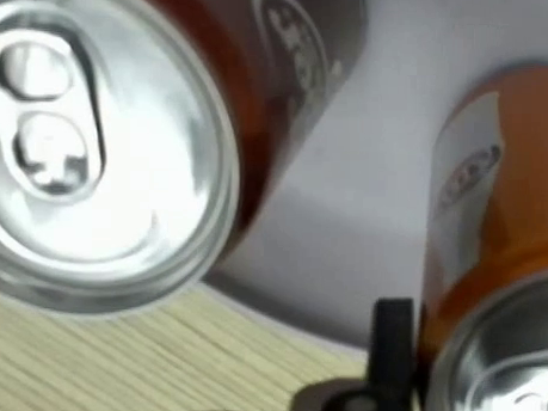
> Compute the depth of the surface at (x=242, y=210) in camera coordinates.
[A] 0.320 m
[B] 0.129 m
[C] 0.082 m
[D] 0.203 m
B
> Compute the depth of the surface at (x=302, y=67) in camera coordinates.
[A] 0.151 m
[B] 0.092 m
A
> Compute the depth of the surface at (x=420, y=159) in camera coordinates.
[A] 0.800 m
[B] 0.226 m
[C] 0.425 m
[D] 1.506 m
B
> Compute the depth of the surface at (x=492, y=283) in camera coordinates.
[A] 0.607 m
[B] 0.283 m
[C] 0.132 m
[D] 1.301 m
C
